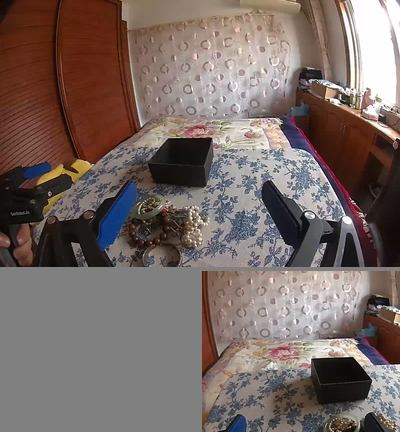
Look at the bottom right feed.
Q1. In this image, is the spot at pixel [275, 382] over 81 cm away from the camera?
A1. no

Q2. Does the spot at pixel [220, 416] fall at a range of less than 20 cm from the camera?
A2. no

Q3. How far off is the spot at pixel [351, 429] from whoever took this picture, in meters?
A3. 0.229

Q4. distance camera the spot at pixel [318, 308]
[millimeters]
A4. 2153

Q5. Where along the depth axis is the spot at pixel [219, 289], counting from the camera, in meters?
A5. 1.820

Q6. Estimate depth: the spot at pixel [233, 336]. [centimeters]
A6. 212.7

